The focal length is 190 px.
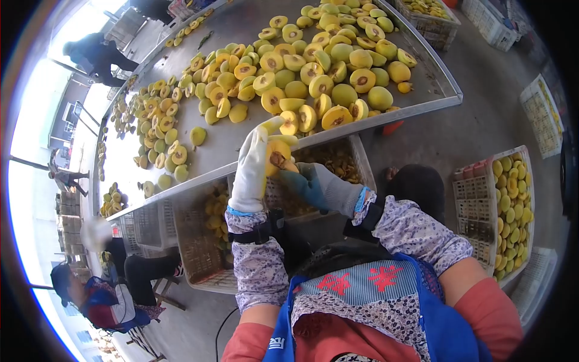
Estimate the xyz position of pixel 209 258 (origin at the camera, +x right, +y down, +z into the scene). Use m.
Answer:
(-0.411, 0.418, 0.788)

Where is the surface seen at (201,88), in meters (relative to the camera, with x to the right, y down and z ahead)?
(-0.290, -0.271, 0.495)

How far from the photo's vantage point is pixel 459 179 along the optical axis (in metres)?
0.507

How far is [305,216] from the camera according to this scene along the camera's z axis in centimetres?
51.4

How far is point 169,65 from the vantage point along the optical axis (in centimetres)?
68.6

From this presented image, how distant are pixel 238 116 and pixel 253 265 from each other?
364 millimetres

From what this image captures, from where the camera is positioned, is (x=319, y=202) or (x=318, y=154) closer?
(x=319, y=202)

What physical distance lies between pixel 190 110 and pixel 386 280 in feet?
2.302

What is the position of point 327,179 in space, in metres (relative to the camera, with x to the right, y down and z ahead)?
(0.056, 0.010, 0.294)

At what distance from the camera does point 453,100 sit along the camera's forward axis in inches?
10.50

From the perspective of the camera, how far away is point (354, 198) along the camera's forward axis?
0.912 feet

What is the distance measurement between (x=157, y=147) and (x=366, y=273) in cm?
72.8

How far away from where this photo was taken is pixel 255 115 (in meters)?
0.464

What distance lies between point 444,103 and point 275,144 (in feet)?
1.223

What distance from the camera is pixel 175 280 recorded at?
0.938 metres

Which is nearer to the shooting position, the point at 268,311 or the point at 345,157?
the point at 268,311

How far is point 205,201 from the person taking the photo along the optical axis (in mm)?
829

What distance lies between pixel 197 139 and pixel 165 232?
55.5cm

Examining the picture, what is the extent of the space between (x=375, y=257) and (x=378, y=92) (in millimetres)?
344

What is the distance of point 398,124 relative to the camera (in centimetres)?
64.5

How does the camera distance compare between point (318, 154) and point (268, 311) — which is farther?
point (318, 154)
